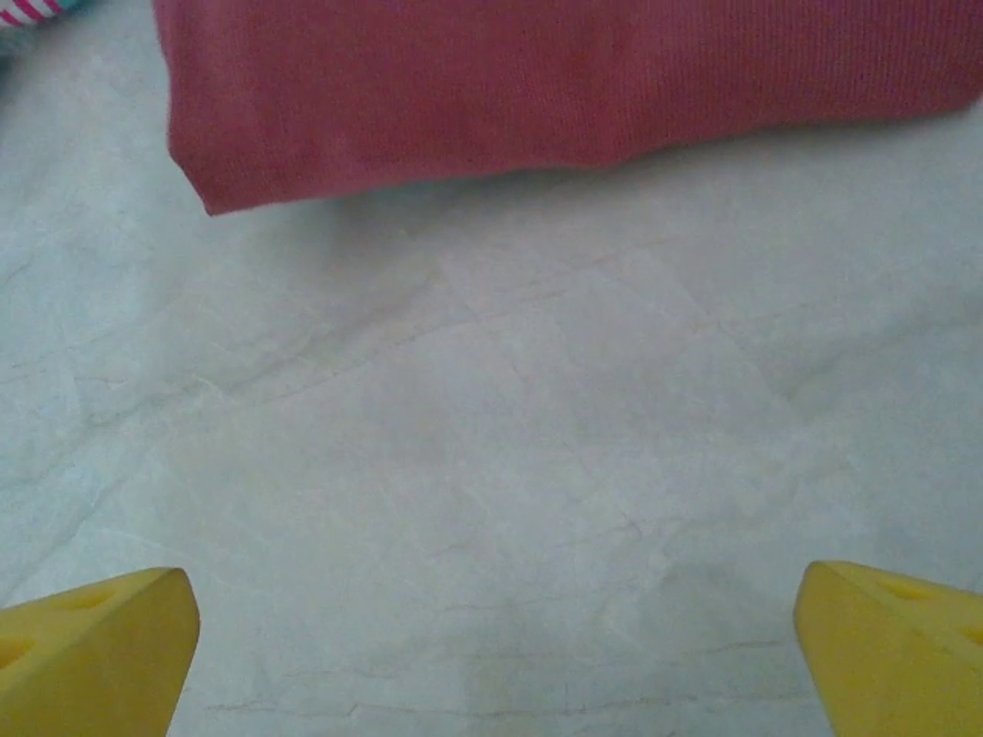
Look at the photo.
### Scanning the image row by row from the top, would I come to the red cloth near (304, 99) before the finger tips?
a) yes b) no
a) yes

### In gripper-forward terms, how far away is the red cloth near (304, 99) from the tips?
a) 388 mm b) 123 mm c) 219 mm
b) 123 mm

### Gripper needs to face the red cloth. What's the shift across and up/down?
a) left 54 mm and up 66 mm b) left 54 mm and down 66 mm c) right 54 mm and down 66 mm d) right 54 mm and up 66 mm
a) left 54 mm and up 66 mm

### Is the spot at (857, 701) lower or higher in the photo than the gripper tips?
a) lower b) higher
a) lower

